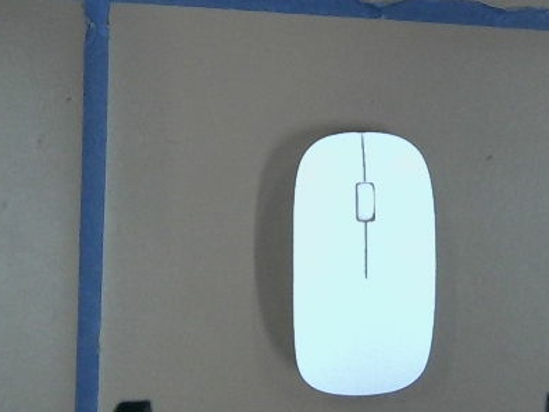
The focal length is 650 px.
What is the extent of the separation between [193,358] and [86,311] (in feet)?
0.162

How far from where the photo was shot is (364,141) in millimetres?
248

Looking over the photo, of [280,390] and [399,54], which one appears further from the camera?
[280,390]

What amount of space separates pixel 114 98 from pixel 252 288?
9.7 cm

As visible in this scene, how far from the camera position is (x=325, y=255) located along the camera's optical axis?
0.246m

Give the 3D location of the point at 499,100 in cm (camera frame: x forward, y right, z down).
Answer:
(26.2, 9.3, -4.3)

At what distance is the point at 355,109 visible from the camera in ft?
0.861

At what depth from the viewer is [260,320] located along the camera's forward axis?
0.913 feet

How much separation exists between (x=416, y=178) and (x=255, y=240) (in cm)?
7.2

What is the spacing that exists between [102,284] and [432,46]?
0.169 metres

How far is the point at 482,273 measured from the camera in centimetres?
27.6

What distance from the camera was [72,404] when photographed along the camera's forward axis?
0.932 ft

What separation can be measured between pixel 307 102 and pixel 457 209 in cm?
7.8

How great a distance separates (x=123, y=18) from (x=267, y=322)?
0.138m

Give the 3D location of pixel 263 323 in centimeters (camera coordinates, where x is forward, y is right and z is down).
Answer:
(27.9, -0.5, 5.0)

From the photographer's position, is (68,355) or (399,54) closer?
(399,54)

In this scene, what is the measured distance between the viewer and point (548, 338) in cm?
28.2

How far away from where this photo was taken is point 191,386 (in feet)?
0.929

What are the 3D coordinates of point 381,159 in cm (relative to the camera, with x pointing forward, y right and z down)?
(24.8, 4.1, -1.8)

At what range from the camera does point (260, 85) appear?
0.260 meters

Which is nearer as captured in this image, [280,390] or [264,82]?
[264,82]
